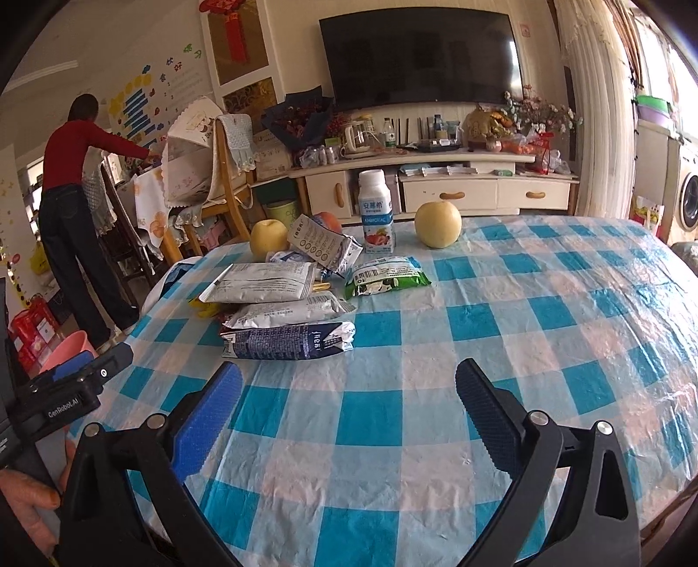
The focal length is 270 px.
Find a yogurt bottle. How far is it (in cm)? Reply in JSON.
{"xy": [378, 214], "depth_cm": 41.5}
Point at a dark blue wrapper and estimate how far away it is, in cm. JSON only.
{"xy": [288, 343], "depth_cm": 23.6}
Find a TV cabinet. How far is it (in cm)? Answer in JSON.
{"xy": [436, 183], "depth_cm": 135.7}
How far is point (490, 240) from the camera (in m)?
0.427
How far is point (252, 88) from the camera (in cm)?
138.6
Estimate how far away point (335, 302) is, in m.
0.303
